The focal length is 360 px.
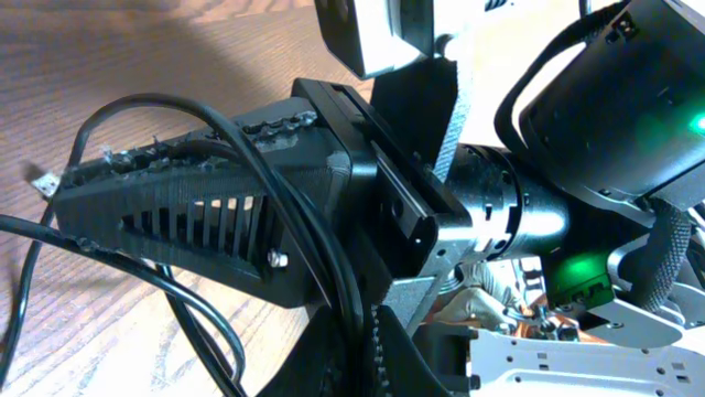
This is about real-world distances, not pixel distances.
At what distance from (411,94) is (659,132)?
8.0 centimetres

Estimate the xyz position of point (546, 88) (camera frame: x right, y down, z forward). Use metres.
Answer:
(0.076, -0.043, 0.140)

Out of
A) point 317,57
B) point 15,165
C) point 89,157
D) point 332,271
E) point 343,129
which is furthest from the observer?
point 317,57

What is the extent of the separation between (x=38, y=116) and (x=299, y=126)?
0.202 meters

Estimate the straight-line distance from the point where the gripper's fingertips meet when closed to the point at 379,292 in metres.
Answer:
0.013

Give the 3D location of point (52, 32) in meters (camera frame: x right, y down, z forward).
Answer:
(-0.198, -0.109, 0.232)

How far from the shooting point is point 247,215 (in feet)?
0.375

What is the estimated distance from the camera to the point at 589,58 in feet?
0.410

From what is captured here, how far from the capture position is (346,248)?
0.116m

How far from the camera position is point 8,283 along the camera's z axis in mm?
191

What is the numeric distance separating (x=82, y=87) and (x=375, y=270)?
10.05 inches

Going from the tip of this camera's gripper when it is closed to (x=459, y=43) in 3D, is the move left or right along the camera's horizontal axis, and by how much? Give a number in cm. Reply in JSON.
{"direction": "right", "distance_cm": 2.9}

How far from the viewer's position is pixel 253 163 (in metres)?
0.098

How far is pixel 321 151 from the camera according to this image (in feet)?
0.349

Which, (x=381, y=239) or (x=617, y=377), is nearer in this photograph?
(x=381, y=239)

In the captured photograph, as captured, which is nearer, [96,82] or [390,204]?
[390,204]

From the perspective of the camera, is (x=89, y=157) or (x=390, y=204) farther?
(x=89, y=157)

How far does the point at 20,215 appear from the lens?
20.1cm

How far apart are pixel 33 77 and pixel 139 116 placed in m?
0.066

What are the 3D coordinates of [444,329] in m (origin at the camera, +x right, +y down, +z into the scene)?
(0.095, 0.138, 0.379)

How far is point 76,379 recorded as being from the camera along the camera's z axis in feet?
0.689

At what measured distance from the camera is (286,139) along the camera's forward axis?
11.3 cm

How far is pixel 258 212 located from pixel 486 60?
2.437 feet

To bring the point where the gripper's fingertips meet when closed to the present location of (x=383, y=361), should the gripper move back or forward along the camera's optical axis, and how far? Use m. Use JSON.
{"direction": "back", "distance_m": 0.028}

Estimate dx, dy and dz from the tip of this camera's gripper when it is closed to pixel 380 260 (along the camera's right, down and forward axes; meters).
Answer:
(0.008, -0.016, 0.008)

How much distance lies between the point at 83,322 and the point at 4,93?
0.466 ft

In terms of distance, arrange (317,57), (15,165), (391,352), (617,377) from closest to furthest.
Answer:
(391,352)
(15,165)
(617,377)
(317,57)
